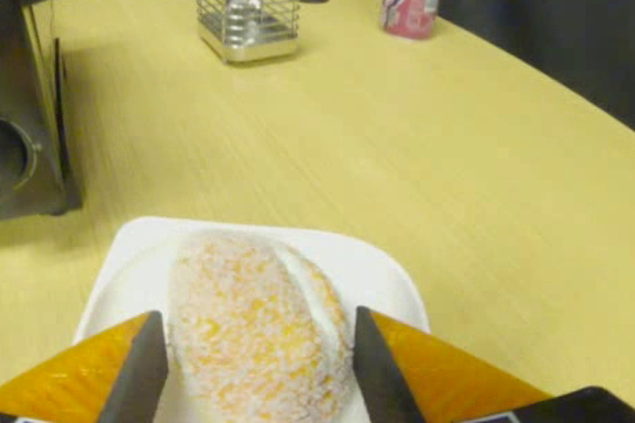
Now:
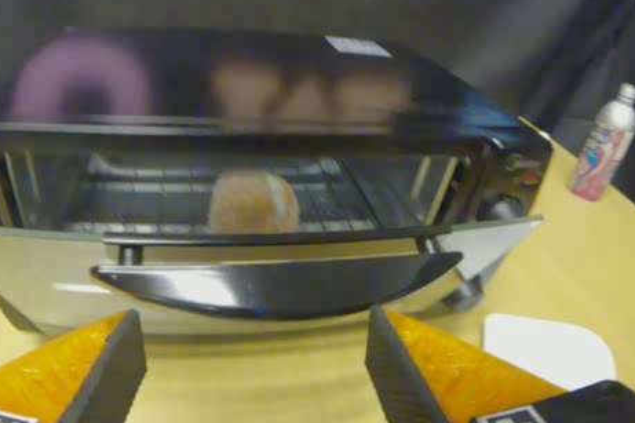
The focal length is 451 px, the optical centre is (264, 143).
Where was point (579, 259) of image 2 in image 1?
[378, 122]
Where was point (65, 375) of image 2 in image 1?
on the gripper
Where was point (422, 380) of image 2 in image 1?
on the gripper
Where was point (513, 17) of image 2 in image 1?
out of view
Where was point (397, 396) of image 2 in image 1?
on the gripper
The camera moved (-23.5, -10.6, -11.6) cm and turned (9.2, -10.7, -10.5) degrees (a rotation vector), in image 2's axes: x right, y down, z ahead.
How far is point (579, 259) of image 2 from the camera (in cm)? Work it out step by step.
Match in image 1: (378, 122)
Lens distortion: too large to triangulate
Depth ~ 43.5 cm
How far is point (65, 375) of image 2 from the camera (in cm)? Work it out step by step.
Match in image 1: it moves with the camera, so can't triangulate
Depth ~ 9.6 cm
